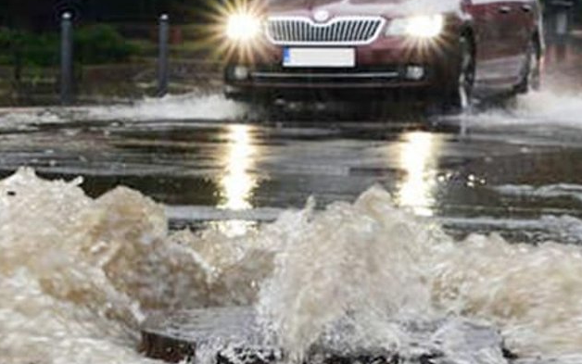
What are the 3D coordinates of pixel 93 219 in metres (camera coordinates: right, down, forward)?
(-0.70, 0.13, 8.71)

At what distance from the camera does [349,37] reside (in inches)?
774

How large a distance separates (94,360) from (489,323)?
4.54 ft

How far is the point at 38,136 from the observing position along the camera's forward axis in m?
17.3

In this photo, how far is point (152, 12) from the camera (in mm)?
51448

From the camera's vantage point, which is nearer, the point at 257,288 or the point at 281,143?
the point at 257,288

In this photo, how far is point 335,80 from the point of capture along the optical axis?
19830mm

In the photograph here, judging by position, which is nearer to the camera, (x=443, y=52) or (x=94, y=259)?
(x=94, y=259)

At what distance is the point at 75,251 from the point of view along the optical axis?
849cm

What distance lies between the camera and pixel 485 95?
2177 centimetres

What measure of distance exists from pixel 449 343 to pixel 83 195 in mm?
2234

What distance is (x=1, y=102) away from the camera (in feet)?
73.4

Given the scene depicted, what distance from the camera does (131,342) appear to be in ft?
25.3

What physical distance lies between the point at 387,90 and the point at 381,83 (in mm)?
96

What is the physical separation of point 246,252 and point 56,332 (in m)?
1.72

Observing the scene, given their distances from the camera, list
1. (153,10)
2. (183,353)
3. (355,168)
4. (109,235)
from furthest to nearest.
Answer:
(153,10) > (355,168) > (109,235) > (183,353)

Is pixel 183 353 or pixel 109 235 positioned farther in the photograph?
pixel 109 235

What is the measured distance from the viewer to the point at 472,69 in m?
21.0

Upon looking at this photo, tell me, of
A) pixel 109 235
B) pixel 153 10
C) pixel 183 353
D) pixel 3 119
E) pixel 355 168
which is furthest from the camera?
pixel 153 10

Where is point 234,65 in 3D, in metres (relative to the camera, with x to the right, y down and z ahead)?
(-0.47, -0.95, 20.05)

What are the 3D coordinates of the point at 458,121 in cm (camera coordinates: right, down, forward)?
(133, -48, 1952)

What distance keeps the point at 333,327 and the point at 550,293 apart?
116 cm

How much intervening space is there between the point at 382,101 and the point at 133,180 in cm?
688
